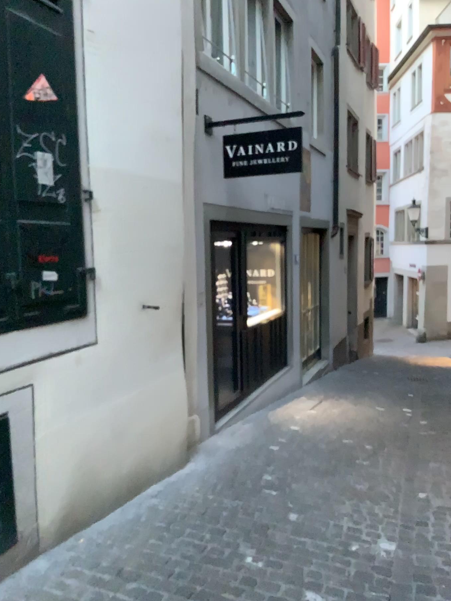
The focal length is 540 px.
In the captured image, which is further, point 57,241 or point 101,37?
point 101,37

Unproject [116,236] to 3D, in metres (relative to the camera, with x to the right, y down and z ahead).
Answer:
(-0.65, -0.38, 3.18)

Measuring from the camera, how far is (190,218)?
464cm

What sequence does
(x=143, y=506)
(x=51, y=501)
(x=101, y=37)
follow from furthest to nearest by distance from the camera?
(x=143, y=506), (x=101, y=37), (x=51, y=501)

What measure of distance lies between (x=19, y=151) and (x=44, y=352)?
3.15ft

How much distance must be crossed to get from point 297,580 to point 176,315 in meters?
2.07

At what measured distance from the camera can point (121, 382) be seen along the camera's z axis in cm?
328

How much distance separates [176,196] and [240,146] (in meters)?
1.31

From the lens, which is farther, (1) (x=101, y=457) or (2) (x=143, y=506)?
(2) (x=143, y=506)

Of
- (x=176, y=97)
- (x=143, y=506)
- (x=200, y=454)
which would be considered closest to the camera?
(x=143, y=506)

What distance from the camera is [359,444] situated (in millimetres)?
4965

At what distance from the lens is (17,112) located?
2.40 meters

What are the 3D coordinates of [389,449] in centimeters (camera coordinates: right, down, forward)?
(149, 135, 488)

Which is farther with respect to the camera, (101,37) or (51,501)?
(101,37)

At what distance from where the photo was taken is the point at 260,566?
2.70m

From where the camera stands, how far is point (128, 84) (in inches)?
127

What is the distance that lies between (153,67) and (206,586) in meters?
3.02

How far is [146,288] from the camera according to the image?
3513 mm

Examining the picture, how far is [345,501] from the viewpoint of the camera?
11.9ft

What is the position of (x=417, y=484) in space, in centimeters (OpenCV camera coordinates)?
(144, 138, 404)

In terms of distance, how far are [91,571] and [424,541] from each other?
73.8 inches

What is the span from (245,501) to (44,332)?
1766 mm

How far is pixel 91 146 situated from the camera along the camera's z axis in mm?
2950
